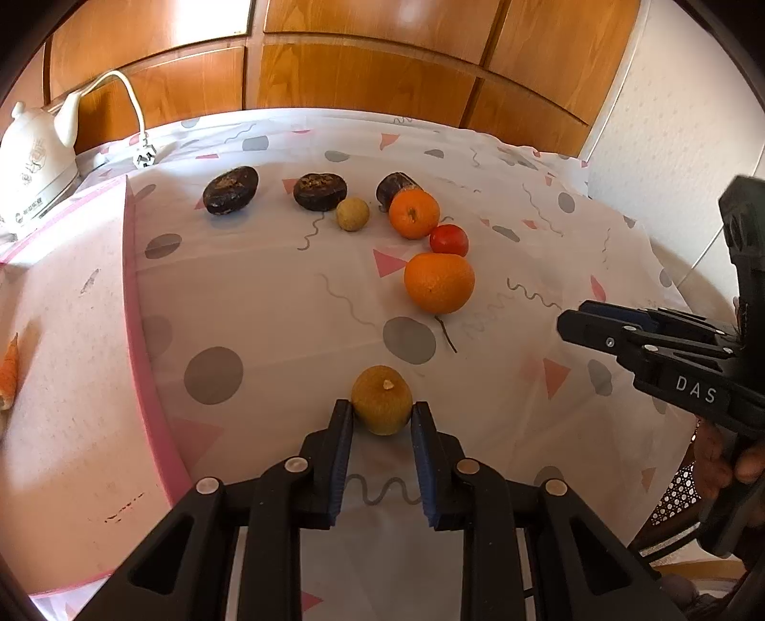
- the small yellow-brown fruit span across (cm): 2.6
